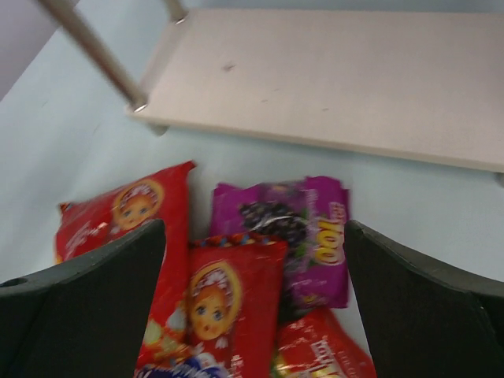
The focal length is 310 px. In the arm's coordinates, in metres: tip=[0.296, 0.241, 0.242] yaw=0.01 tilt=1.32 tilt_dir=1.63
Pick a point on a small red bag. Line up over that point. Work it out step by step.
Small red bag: at (235, 285)
Where the gripper would land: (292, 277)
Offset right in the image ≈ -0.048 m
Offset up in the image ≈ -0.010 m
Image right, in the arm's axes = (cos(yaw), sin(yaw)) = (cos(0.01), sin(0.01)) = (1.000, 0.010)
Image up, in the arm's axes = (-sin(yaw), cos(yaw)) = (-0.010, 1.000)
Move = offset right × image right + offset up × image up = -0.048 × (1.000, 0.010) + (-0.010) × (-0.010, 1.000) = (-0.048, -0.010) m
Goal = tip + move = (0.296, 0.241) + (-0.048, -0.010) = (0.248, 0.231) m
Length of the move = √((-0.048)² + (-0.010)²) = 0.049 m
Lined up already (within 0.02 m)? 0.049 ≥ 0.02, so no
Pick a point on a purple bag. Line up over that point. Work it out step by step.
Purple bag: at (305, 212)
Where the gripper would land: (292, 277)
Offset right in the image ≈ 0.017 m
Offset up in the image ≈ 0.065 m
Image right, in the arm's axes = (cos(yaw), sin(yaw)) = (cos(0.01), sin(0.01)) = (1.000, 0.010)
Image up, in the arm's axes = (-sin(yaw), cos(yaw)) = (-0.010, 1.000)
Move = offset right × image right + offset up × image up = 0.017 × (1.000, 0.010) + 0.065 × (-0.010, 1.000) = (0.016, 0.065) m
Goal = tip + move = (0.296, 0.241) + (0.016, 0.065) = (0.312, 0.306) m
Length of the move = √(0.016² + 0.065²) = 0.067 m
Lined up already (within 0.02 m)? 0.067 ≥ 0.02, so no
